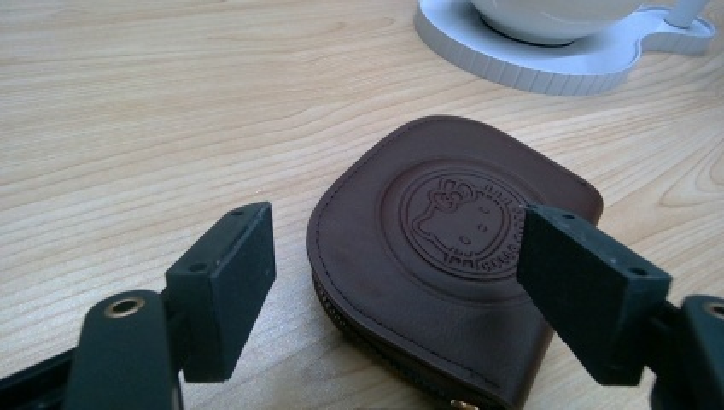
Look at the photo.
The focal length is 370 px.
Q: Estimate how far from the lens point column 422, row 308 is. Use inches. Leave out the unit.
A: 4.3
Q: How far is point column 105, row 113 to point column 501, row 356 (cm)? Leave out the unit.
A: 20.9
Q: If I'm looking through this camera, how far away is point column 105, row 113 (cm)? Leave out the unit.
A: 18.7
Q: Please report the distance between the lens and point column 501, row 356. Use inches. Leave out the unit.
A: 4.1
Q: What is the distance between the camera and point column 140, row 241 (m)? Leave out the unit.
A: 0.142
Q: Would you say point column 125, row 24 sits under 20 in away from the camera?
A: Yes
